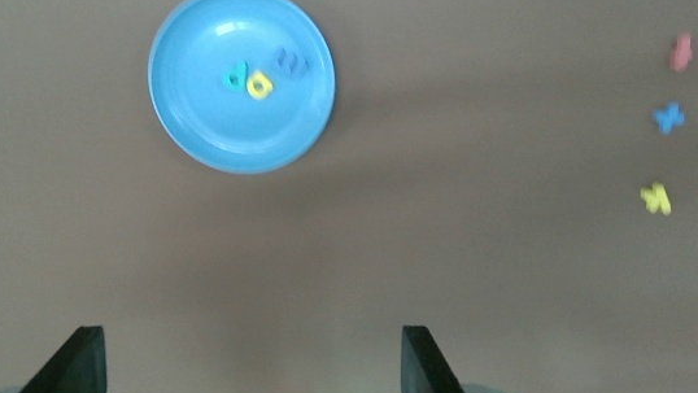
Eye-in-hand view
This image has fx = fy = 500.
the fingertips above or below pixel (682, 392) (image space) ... Above
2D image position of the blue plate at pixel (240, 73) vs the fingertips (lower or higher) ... Higher
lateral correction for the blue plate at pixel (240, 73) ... Left
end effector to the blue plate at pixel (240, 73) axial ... 39.1 cm
